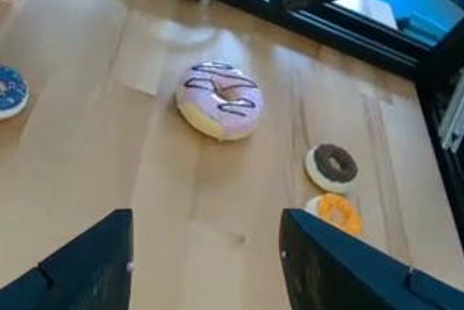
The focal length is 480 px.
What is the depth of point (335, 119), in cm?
50.7
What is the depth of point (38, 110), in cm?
37.6
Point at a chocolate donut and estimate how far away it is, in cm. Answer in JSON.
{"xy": [329, 160], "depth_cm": 44.3}
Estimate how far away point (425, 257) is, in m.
0.43
